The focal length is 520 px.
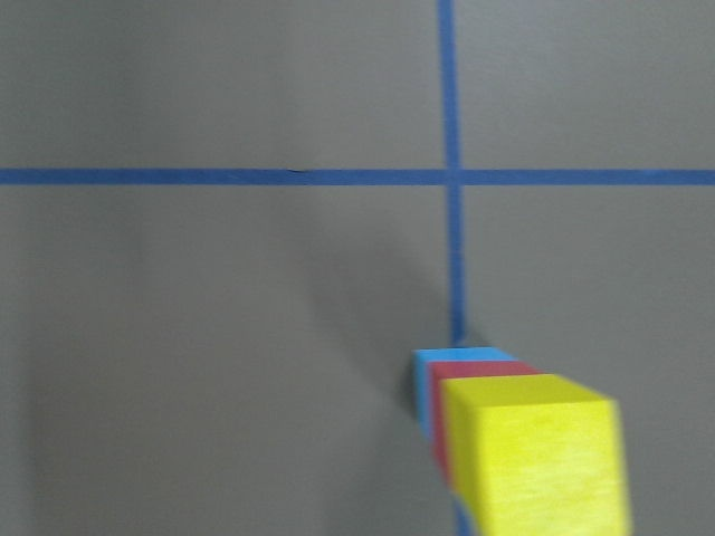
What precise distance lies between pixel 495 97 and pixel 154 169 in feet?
0.71

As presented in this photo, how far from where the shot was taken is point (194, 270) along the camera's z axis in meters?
0.32

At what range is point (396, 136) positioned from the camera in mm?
326

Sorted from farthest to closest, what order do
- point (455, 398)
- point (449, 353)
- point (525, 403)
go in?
1. point (449, 353)
2. point (455, 398)
3. point (525, 403)

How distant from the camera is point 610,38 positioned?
329mm

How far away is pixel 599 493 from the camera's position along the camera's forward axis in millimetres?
180

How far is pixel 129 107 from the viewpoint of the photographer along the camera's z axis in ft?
1.05

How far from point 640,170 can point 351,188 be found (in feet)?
0.61

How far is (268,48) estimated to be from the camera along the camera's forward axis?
0.32 meters

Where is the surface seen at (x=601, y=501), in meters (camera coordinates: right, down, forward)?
(0.085, 0.081, 0.180)

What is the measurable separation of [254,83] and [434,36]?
0.12 meters

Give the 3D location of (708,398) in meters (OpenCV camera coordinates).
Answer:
(0.226, 0.082, 0.332)

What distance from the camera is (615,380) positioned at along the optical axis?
331mm

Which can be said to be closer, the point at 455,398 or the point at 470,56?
the point at 455,398

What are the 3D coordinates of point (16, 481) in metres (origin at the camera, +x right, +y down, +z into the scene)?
(-0.213, 0.132, 0.321)

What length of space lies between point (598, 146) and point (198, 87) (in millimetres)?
254

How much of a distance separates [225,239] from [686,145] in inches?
11.79

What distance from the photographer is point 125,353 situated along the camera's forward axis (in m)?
0.32

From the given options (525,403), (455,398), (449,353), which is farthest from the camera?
(449,353)

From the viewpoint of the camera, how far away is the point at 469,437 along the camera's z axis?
0.19 m

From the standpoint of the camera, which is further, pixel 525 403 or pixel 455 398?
pixel 455 398

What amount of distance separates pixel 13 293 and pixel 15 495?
0.13m

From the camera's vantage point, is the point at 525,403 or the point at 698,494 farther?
the point at 698,494
